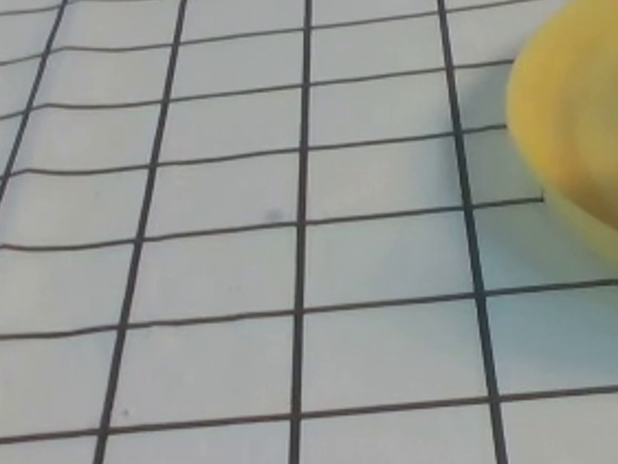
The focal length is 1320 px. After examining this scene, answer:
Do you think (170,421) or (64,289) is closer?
(170,421)

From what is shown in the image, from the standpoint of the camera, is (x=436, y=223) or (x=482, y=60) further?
(x=482, y=60)

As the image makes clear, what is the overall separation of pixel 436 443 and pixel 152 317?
9.4cm

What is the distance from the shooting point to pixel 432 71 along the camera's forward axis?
443 mm

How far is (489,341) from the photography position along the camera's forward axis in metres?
0.330

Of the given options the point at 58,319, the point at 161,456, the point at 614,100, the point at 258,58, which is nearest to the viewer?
the point at 161,456

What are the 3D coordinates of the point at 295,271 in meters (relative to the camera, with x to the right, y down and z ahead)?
(-0.004, 0.011, 0.366)

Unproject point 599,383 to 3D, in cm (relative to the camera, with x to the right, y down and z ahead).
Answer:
(6.8, 3.6, 31.2)

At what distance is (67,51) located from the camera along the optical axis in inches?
19.50

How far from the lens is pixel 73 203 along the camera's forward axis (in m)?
0.411

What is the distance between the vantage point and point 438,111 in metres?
0.423

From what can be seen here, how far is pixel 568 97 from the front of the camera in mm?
406

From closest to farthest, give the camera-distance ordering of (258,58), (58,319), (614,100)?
1. (58,319)
2. (614,100)
3. (258,58)

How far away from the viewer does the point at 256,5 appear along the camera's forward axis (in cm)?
50.2

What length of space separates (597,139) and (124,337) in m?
0.149

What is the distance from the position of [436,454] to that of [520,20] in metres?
0.206

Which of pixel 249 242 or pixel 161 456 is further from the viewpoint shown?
pixel 249 242

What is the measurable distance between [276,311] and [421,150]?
0.082 metres

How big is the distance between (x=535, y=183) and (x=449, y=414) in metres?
0.096

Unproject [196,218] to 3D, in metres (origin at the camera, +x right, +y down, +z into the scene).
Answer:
(-0.033, -0.004, 0.395)

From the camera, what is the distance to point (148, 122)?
1.458 ft

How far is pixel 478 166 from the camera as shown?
1.293 feet

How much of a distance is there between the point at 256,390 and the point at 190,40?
194 mm
